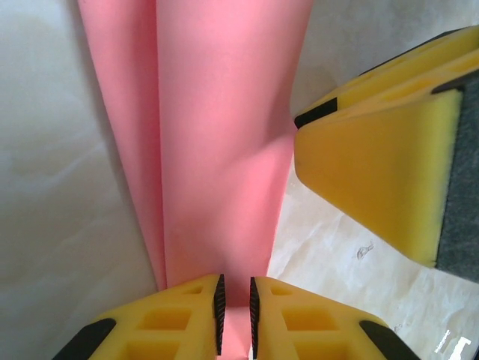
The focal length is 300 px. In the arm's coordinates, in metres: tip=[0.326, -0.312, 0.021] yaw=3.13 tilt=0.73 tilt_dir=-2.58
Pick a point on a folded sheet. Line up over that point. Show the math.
Folded sheet: at (217, 150)
Going straight down, the gripper lands at: (233, 288)
Offset right in the image ~ -0.009 m
Offset up in the image ~ 0.044 m
Image right, in the arm's axes = (cos(yaw), sin(yaw)) = (cos(3.13), sin(3.13)) = (-1.000, 0.012)
Image up, in the arm's axes = (-sin(yaw), cos(yaw)) = (-0.012, -1.000)
Move = offset right * image right + offset up * image up = -0.009 * (-1.000, 0.012) + 0.044 * (-0.012, -1.000) = (0.008, -0.044) m
Goal = tip + move = (0.326, -0.312) + (0.008, -0.044) = (0.334, -0.356) m
Distance to move = sqrt(0.008**2 + (-0.044)**2) = 0.045 m
Lined up to begin with (within 0.02 m)? 0.045 >= 0.02, so no
